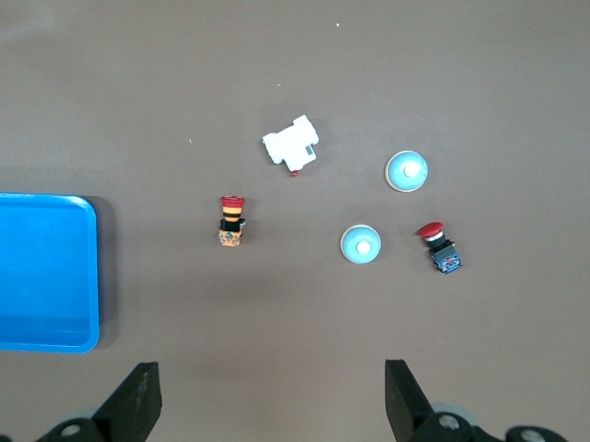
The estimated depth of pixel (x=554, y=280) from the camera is 62 cm.
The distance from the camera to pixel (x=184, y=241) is 64 cm.
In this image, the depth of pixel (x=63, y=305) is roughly 66 cm.
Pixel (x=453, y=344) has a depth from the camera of 64 cm.
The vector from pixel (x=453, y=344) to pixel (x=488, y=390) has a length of 10 cm.
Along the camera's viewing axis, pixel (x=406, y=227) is 62 cm out.
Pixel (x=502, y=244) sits 62 cm from the camera.
